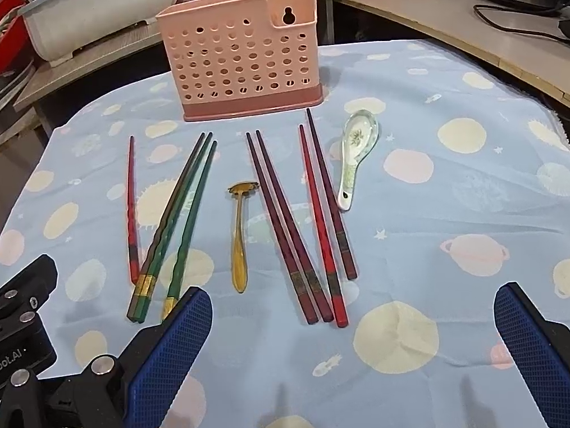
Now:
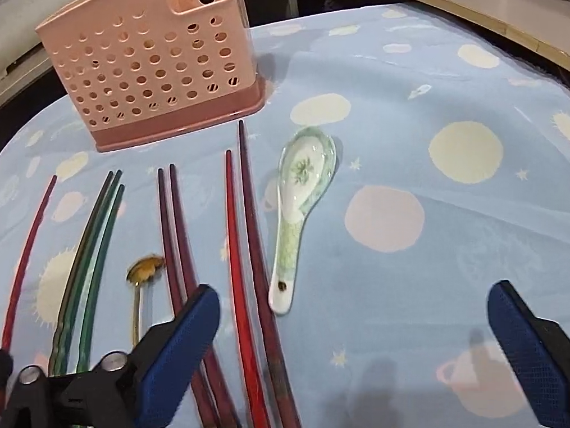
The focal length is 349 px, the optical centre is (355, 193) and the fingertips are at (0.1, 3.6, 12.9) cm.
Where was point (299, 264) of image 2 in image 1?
[355, 186]
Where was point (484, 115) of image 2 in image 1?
[476, 115]
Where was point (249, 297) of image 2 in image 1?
[323, 202]
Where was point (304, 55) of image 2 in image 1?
[351, 70]
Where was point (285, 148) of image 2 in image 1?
[347, 121]
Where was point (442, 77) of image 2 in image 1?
[449, 91]
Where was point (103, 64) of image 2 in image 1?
[210, 53]
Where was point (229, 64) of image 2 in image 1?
[304, 68]
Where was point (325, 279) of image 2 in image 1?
[372, 194]
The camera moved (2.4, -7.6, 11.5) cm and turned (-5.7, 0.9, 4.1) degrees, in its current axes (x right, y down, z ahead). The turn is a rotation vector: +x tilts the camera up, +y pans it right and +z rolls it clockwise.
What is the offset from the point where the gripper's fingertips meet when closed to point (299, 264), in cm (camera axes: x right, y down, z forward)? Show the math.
In image 1: (355, 186)
Lens distortion: small
With the camera's turn undone = (355, 186) rotated by (5.7, -0.9, -4.1) degrees = (348, 151)
Disparity in y = 151 − 264 = -113 px
Pixels from centre = 151 − 193 = -42 px
Depth = (focal length × move down − pixels from centre × move ahead) / disparity = (349 × (-7.6) − (-42) × 11.5) / (-113) = (-2652.4 − (-483)) / (-113) = -2169.4 / (-113) = 19.2 cm
Right of the camera ≈ -3.2 cm
Down from the camera ≈ 4.0 cm
From the fingertips = (right, down, depth) − fingertips = (-3.2, 4.0, 19.2) − (0.1, 3.6, 12.9) = (-3.3, 0.4, 6.3) cm
Is that point where the fingertips would close? no
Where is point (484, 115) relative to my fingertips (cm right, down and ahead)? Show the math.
In image 1: (476, 115)
Lens distortion: too large to triangulate
Estimated depth ≈ 24.9 cm
Right of the camera ≈ 9.9 cm
Down from the camera ≈ -5.9 cm
From the fingertips = (right, down, depth) − fingertips = (9.9, -5.9, 24.9) − (0.1, 3.6, 12.9) = (9.8, -9.5, 12.0) cm
Is that point where the fingertips would close? no
